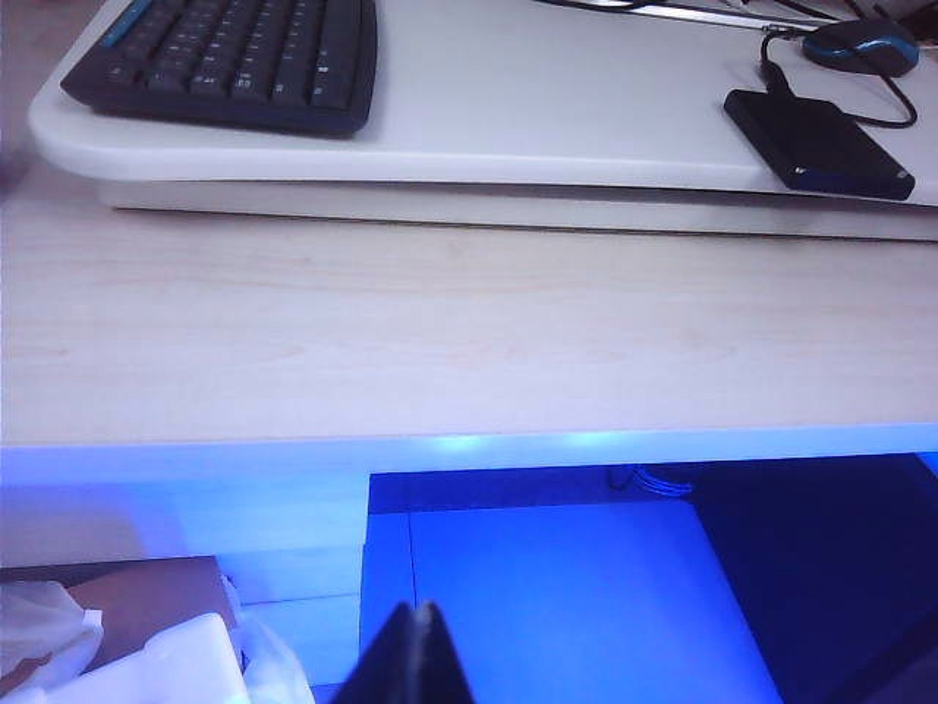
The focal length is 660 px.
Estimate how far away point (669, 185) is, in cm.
40.1
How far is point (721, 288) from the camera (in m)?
0.393
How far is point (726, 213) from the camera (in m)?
0.430
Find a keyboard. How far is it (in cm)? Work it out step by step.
Position in the image: (261, 65)
Opposite edges: (74, 67), (374, 67)
Apparent size = 374 - 74 = 300 px
Physical size ≈ 15.4 cm
Depth = focal length · physical size / apparent size = 660 · 15.4 / 300 = 33.9 cm
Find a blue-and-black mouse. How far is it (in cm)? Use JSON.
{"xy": [881, 40], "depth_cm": 55.7}
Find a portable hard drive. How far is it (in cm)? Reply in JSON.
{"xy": [812, 145], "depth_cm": 39.5}
